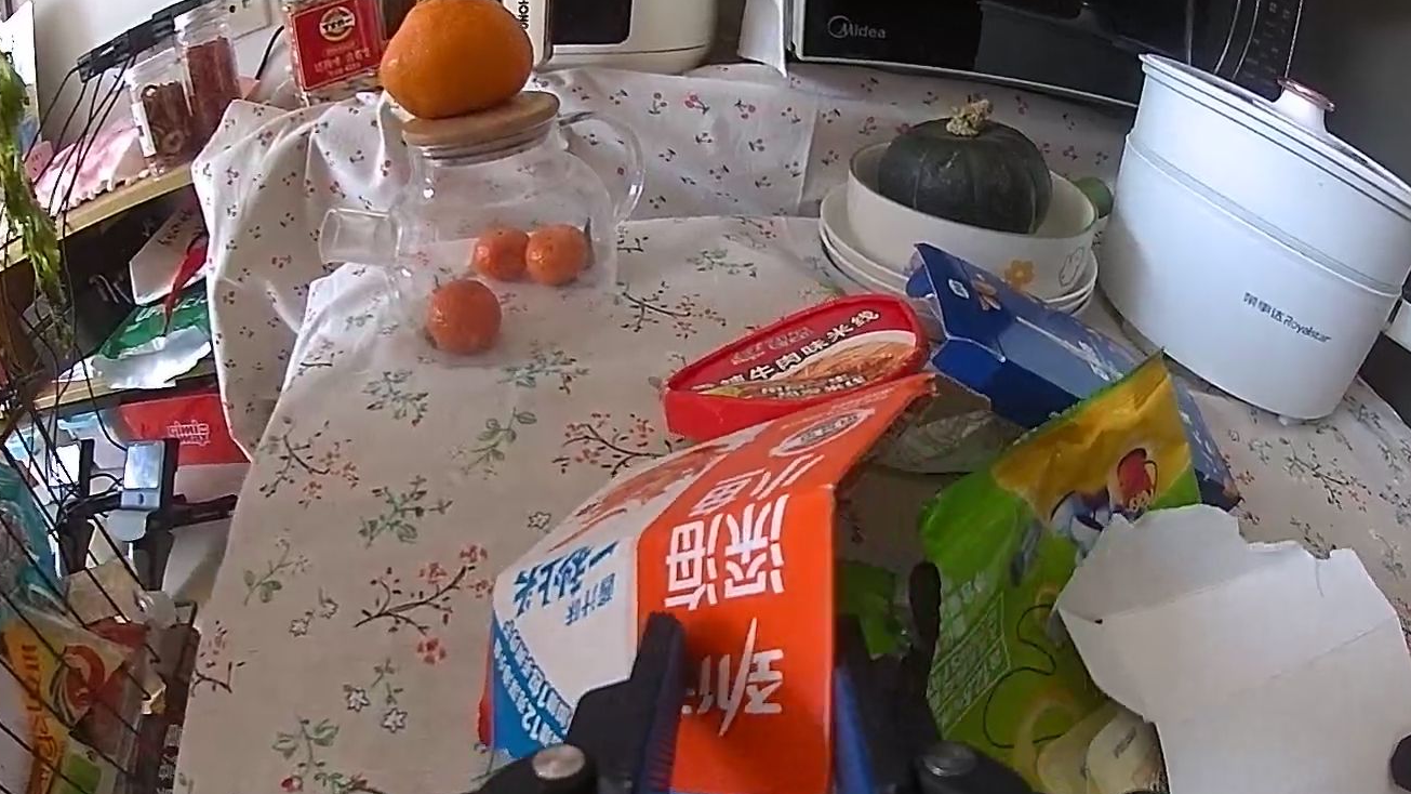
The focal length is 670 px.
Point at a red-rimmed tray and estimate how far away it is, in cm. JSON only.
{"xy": [802, 362], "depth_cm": 28.1}
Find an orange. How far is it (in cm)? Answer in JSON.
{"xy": [456, 60], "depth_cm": 25.3}
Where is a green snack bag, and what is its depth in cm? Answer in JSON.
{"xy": [1051, 546], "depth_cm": 17.1}
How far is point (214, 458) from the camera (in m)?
0.697
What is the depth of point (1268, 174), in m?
0.246
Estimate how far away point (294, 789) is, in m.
0.167
